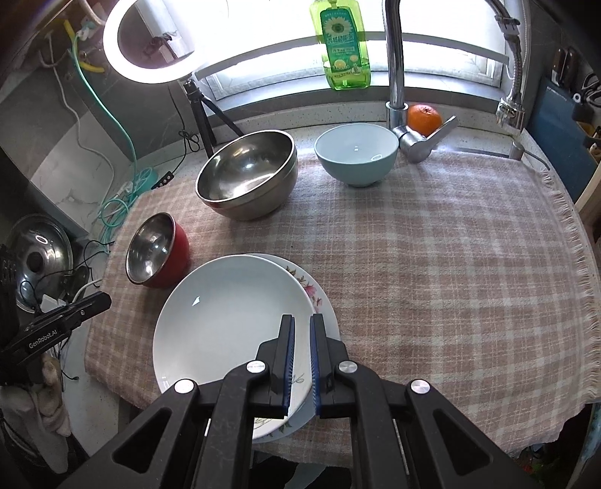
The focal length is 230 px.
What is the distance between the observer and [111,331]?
29.5cm

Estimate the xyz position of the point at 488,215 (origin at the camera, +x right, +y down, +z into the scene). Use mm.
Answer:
(255, -46, 240)

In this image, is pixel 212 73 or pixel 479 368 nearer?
pixel 479 368

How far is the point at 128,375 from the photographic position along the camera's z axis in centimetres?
24.6

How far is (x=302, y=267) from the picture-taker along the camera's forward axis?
10.56 inches

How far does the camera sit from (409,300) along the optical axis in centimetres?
21.8

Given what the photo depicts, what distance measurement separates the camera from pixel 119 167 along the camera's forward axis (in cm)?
58.3

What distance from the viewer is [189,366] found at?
8.17 inches

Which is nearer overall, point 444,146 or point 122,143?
point 444,146

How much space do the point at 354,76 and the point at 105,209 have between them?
75.7 cm

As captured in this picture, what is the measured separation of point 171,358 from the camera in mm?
202

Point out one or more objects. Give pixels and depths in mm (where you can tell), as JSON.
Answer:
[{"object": "floral plate", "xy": [314, 292]}, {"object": "large steel bowl", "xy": [248, 175], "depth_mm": 333}, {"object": "pale blue bowl", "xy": [356, 154], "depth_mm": 308}, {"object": "ring light", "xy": [150, 41]}, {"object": "plain white plate", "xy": [233, 320], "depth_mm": 237}, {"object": "orange", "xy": [424, 119], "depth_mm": 353}]

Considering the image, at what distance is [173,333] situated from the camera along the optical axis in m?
0.218

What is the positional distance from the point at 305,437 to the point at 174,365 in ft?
0.510

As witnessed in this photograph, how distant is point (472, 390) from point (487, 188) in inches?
10.94

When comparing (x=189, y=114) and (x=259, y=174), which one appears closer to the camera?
(x=259, y=174)

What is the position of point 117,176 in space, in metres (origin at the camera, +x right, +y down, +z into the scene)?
(-0.608, -0.240, 0.579)

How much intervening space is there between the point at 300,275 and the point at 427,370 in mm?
164
